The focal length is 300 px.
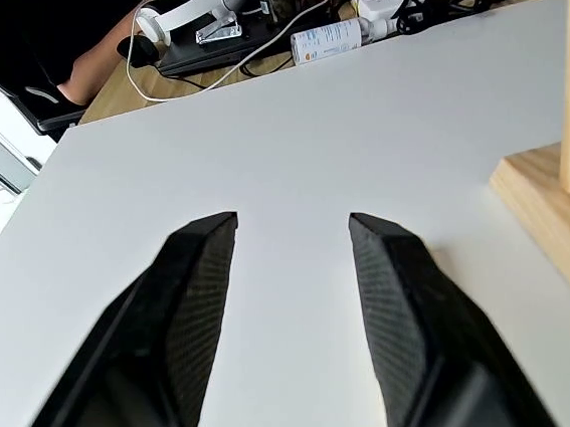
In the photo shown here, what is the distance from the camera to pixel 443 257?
0.193m

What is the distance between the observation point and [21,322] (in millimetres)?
254

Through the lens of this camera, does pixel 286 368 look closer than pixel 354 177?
Yes

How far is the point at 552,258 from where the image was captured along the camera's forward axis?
0.568ft

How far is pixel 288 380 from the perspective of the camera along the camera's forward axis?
17.3 cm

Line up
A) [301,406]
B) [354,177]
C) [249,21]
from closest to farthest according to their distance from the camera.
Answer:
1. [301,406]
2. [354,177]
3. [249,21]

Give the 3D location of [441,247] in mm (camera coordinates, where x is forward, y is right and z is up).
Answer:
(197, 103, -22)

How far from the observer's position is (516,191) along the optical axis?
0.191 meters

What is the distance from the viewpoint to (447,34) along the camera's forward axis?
0.368 m

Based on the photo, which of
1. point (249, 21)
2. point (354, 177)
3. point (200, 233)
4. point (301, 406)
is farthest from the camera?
point (249, 21)

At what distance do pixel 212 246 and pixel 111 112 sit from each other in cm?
52.1

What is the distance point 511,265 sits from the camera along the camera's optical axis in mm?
179

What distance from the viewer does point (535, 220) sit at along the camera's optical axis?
18.0 cm

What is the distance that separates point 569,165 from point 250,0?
1.730 ft

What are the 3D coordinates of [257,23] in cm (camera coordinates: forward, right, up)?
(49.3, -4.3, 30.7)

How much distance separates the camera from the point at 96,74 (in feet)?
2.614

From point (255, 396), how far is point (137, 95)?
503mm

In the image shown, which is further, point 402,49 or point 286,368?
point 402,49

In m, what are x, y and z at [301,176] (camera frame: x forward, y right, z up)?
(0.278, 0.015, 0.034)

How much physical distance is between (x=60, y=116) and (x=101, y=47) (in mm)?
272

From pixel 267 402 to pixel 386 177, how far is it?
18.2 cm

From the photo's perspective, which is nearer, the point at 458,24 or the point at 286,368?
the point at 286,368

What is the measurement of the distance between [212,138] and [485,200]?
281 mm
